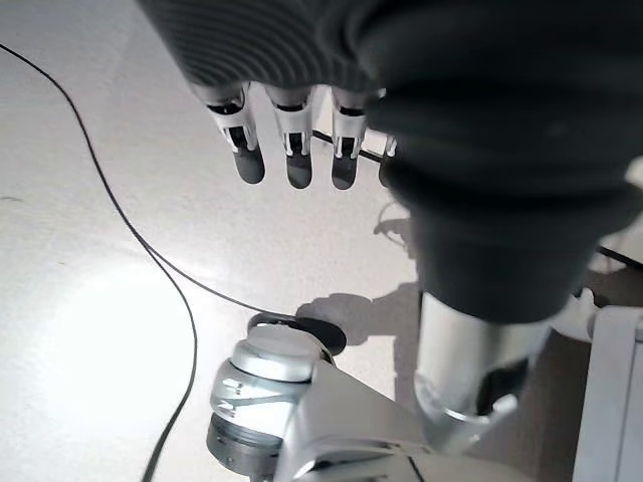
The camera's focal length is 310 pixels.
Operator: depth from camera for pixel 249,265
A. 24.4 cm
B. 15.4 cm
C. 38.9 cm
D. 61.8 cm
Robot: D
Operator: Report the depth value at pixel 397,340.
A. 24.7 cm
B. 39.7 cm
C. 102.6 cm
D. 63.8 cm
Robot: D
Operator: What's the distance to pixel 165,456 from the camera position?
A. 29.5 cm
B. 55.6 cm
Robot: B
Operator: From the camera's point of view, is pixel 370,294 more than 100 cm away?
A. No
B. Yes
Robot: A
